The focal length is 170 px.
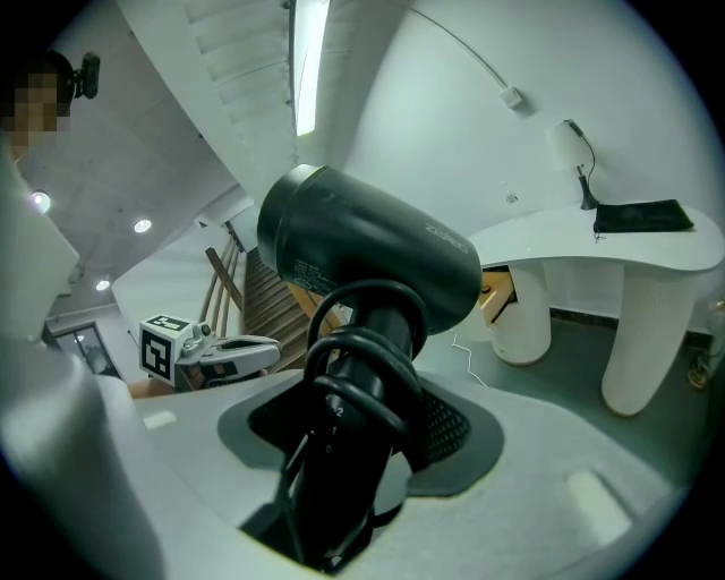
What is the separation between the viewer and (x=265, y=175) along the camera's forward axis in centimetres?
175.7

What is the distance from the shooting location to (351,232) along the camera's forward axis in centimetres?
9.7

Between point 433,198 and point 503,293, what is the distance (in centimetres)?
105.9

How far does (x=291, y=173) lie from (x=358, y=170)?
2.427 meters

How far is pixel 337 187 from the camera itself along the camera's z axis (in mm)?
100

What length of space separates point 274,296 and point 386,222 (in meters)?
3.295

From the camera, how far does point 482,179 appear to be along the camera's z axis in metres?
0.846

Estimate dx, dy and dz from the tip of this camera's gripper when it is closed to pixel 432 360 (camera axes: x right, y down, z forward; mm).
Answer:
(608, 567, 1191)

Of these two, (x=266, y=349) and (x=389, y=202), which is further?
(x=266, y=349)

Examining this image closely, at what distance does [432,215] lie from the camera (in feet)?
4.791

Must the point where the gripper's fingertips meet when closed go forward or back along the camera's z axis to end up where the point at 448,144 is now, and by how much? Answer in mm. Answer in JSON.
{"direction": "forward", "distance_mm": 772}

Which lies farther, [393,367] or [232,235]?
[232,235]

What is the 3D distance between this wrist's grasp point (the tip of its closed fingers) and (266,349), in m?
0.151

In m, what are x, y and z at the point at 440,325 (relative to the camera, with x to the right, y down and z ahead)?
(0.058, 0.028, 0.116)

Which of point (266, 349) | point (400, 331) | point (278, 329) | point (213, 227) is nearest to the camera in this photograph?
point (400, 331)

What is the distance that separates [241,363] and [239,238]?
601.8cm

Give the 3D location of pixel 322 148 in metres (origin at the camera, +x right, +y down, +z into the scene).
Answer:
(-0.557, -2.031, 2.090)

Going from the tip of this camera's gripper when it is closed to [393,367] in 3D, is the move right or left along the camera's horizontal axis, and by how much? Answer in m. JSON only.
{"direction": "right", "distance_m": 0.023}

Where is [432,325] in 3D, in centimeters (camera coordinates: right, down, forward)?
(5.2, 2.8, 11.5)

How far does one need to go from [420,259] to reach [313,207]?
72 millimetres

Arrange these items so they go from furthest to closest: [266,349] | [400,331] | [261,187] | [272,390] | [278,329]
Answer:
[278,329]
[261,187]
[266,349]
[400,331]
[272,390]

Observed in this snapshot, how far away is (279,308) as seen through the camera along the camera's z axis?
270.5 centimetres

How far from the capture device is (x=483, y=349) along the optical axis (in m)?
1.068

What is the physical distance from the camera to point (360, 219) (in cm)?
9.8

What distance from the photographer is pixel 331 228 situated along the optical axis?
9.5 cm

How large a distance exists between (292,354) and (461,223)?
2.369m
